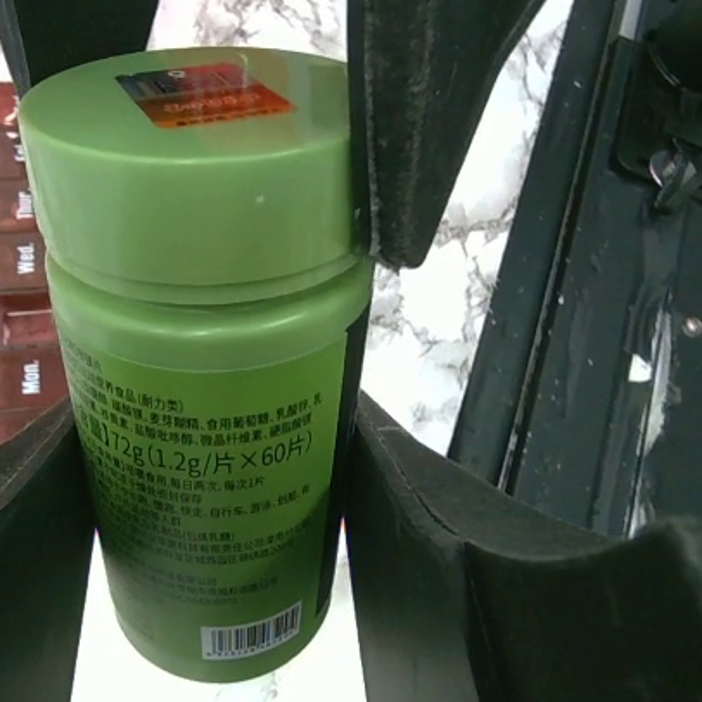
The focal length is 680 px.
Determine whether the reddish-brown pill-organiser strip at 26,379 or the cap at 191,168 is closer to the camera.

The cap.

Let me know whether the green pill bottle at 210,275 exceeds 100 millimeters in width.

no

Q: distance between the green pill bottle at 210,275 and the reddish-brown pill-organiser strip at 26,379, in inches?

approx 9.3 inches

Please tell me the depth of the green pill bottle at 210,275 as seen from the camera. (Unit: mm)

Approximately 79 millimeters.

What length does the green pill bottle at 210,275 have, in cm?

Approximately 11.2 centimeters.

